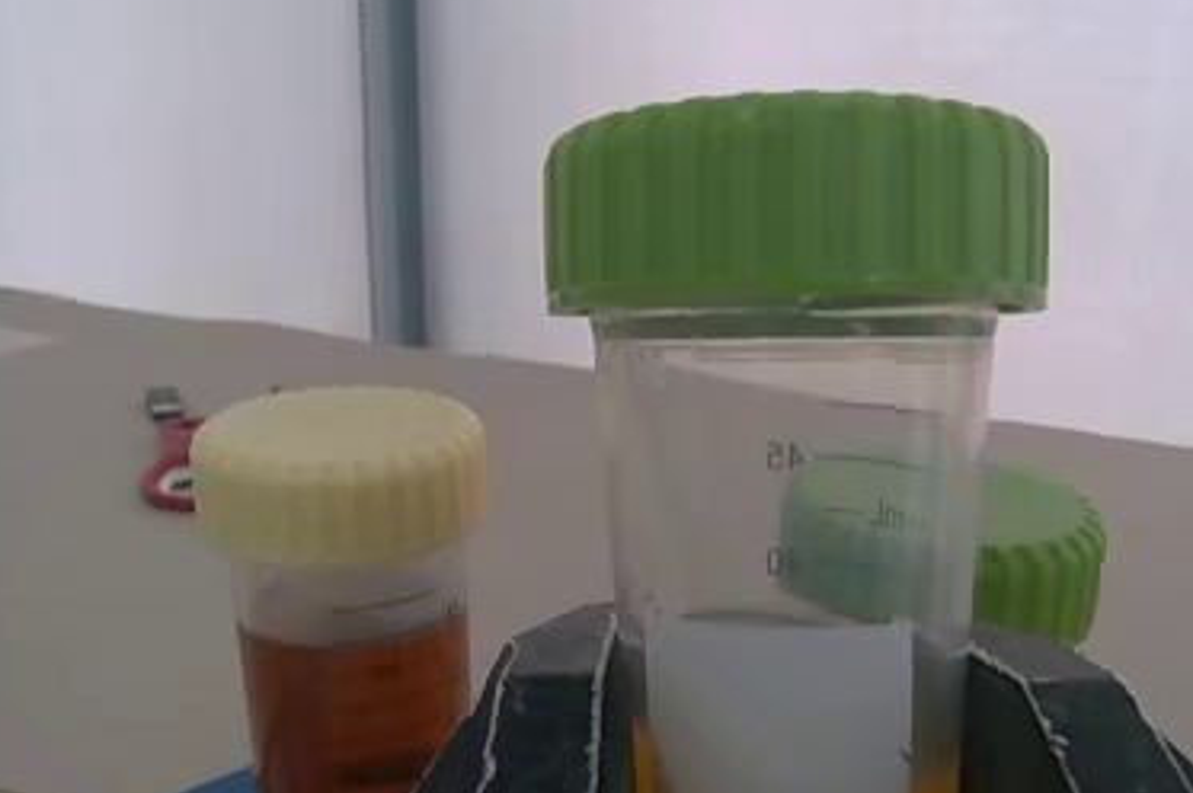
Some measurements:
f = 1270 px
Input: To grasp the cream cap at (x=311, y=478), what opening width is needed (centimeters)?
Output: 3.2
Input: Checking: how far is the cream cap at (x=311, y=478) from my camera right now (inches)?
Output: 5.5
